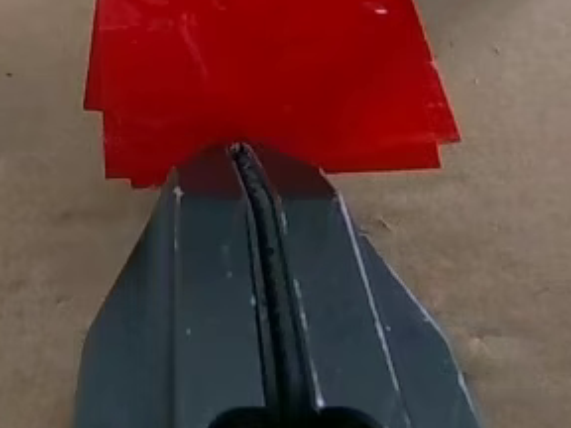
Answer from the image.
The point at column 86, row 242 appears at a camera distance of 4 inches.
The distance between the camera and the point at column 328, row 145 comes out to 4 inches.
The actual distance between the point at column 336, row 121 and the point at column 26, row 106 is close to 2 inches.
